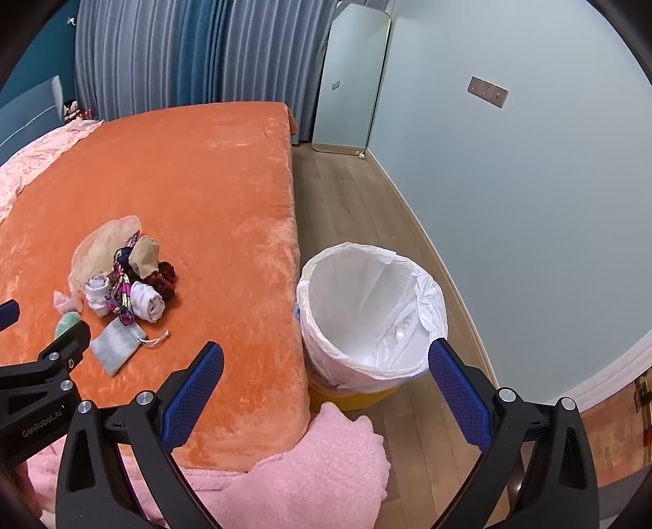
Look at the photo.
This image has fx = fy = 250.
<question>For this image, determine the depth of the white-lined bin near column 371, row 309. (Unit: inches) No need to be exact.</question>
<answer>22 inches</answer>
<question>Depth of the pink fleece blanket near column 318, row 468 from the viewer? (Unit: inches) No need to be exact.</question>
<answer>8 inches</answer>
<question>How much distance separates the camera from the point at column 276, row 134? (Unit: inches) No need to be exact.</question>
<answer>34 inches</answer>
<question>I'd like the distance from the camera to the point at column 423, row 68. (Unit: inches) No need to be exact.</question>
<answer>43 inches</answer>
